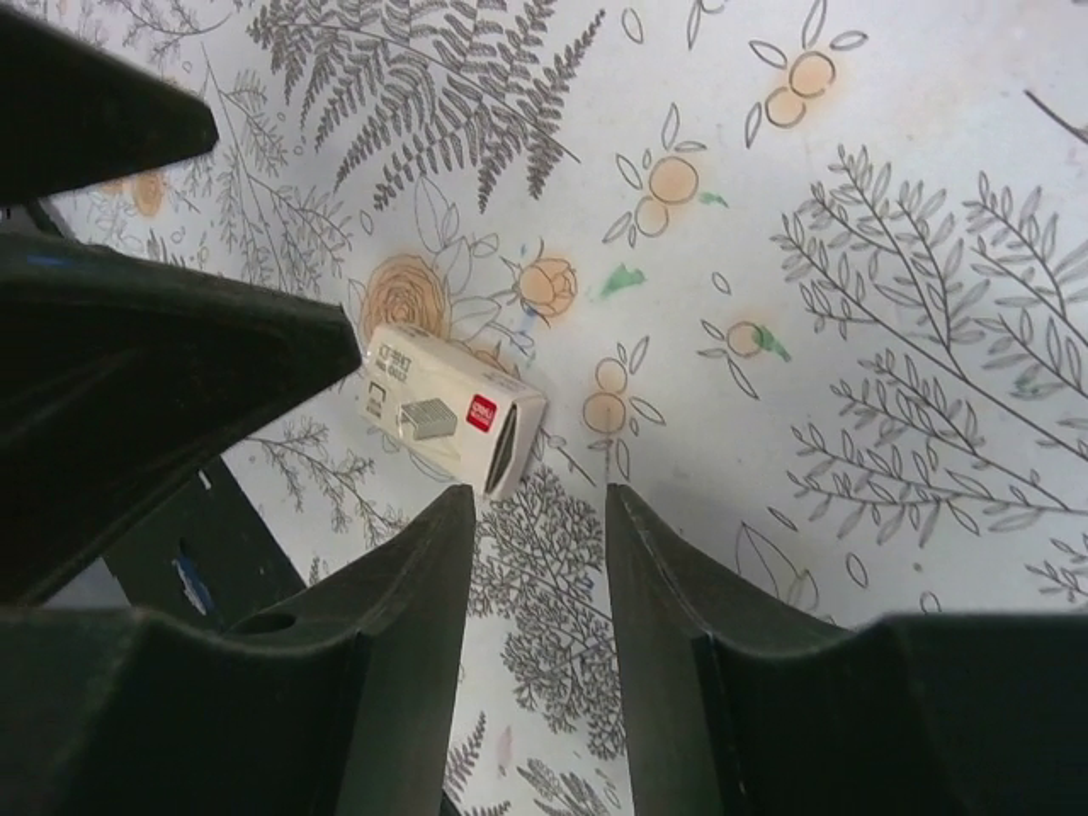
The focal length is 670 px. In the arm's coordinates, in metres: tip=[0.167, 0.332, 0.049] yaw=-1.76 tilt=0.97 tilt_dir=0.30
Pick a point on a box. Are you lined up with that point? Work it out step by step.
Box: pixel (463, 415)
Where the gripper would land if it went straight down: (615, 481)
Offset right in the image ≈ -0.037 m
Offset up in the image ≈ 0.017 m
Image right, in the arm's axes = (cos(yaw), sin(yaw)) = (cos(-1.76), sin(-1.76)) = (-0.188, -0.982)
Image up, in the arm's axes = (-sin(yaw), cos(yaw)) = (0.982, -0.188)
Move = offset right * image right + offset up * image up = -0.037 * (-0.188, -0.982) + 0.017 * (0.982, -0.188) = (0.024, 0.033) m
Goal = tip + move = (0.167, 0.332) + (0.024, 0.033) = (0.191, 0.365) m
Length of the move = sqrt(0.024^2 + 0.033^2) = 0.041 m
Lined up (within 0.02 m)? 0.041 >= 0.02, so no
